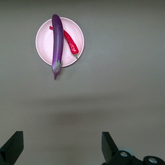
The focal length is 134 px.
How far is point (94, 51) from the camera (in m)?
0.561
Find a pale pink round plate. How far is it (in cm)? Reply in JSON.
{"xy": [45, 41], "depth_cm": 56.1}
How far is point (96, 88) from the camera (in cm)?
57.5
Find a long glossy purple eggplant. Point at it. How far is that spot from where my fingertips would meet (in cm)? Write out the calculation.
Where the fingertips would meet: pixel (63, 134), depth ≈ 16.4 cm
Long glossy purple eggplant: pixel (58, 43), depth ≈ 49.8 cm
Ahead = object depth - fingertip depth = 49.8 - 16.4 = 33.4 cm
Right of the fingertips ≈ -3.9 cm
Down from the fingertips ≈ -21.5 cm
Straight-line distance = √(ahead² + right² + down²) = √(33.4² + (-3.9)² + (-21.5)²) = 39.9 cm
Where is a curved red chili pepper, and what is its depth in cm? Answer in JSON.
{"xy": [69, 40], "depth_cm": 53.2}
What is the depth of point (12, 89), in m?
0.592
